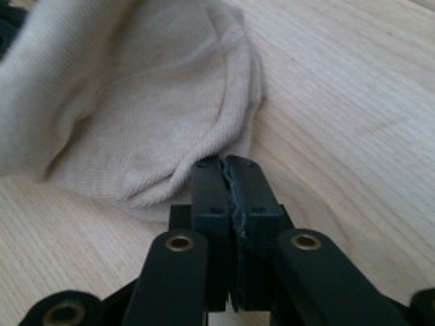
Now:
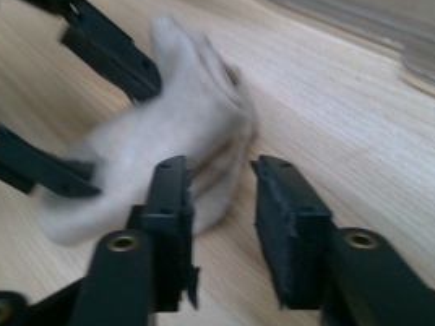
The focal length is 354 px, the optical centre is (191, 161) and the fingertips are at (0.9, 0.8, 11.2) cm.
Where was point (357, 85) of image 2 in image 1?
[389, 42]
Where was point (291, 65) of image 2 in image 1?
[308, 13]
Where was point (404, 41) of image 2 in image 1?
out of view
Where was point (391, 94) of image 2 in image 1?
[430, 56]
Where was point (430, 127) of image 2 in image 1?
out of view
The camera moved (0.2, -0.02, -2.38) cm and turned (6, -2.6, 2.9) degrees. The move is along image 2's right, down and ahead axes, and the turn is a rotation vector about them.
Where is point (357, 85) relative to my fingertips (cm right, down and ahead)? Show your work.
Same point in image 1: (389, 42)
Lens distortion: small
Without the rotation = (389, 42) rotated by (-6, 2.6, -2.9) degrees = (399, 69)
Disparity in x = 399 - 357 = 42 px
Pixels from centre = 399 - 191 = 208 px
Depth = (focal length × move right - pixels from centre × move ahead) / disparity = (354 × 0.2 - 208 × (-2.38)) / 42 = (70.8 - (-495.04)) / 42 = 565.84 / 42 = 13.5 cm
Right of the camera = (x - centre x) × depth / focal length = (357 - 191) × 13.5 / 354 = 6.3 cm
Down from the camera = (y - centre y) × depth / focal length = (85 - 161) × 13.5 / 354 = -2.9 cm
Offset = (right, down, depth) - fingertips = (6.3, -2.9, 13.5) - (0.9, 0.8, 11.2) = (5.4, -3.7, 2.3) cm
If I closed now, would that point be between the fingertips? no
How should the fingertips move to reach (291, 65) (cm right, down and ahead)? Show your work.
Same point in image 1: (308, 13)
Lens distortion: small
Without the rotation = (308, 13) rotated by (-6, 2.6, -2.9) degrees = (315, 47)
Disparity in x = 315 - 291 = 24 px
Pixels from centre = 315 - 191 = 124 px
Depth = (focal length × move right - pixels from centre × move ahead) / disparity = (354 × 0.2 - 124 × (-2.38)) / 24 = (70.8 - (-295.12)) / 24 = 365.92 / 24 = 15.2 cm
Right of the camera = (x - centre x) × depth / focal length = (291 - 191) × 15.2 / 354 = 4.3 cm
Down from the camera = (y - centre y) × depth / focal length = (65 - 161) × 15.2 / 354 = -4.1 cm
Offset = (right, down, depth) - fingertips = (4.3, -4.1, 15.2) - (0.9, 0.8, 11.2) = (3.4, -4.9, 4.0) cm
If I closed now, would that point be between the fingertips? no
